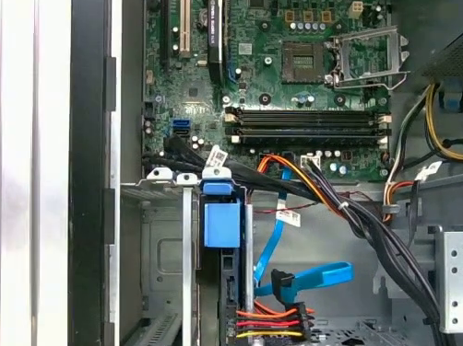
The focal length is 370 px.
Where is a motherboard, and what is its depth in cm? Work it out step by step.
Location: (243, 76)
Edges: (146, 85), (384, 85)
Span in the image = 384 - 146 = 238 px
Physical span ≈ 23.0 cm
Distance from the camera = focal length * physical span / span in the image = 370 * 23.0 / 238 = 35.8 cm
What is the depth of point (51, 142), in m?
0.379
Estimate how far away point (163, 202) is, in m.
0.370
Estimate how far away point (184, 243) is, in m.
0.222
